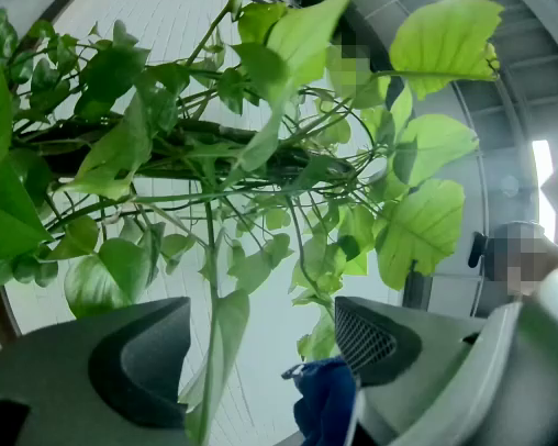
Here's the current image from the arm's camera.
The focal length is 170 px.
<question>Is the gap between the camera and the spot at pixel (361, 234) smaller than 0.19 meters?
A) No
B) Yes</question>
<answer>A</answer>
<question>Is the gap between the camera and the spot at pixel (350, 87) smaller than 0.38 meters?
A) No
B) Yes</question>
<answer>B</answer>
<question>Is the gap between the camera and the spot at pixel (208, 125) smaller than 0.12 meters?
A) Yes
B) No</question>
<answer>B</answer>
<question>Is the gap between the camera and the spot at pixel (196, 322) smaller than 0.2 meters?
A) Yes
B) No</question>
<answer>B</answer>
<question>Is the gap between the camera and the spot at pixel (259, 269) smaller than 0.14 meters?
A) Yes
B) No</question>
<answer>B</answer>
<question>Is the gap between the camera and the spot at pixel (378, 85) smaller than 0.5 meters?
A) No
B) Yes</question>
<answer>B</answer>
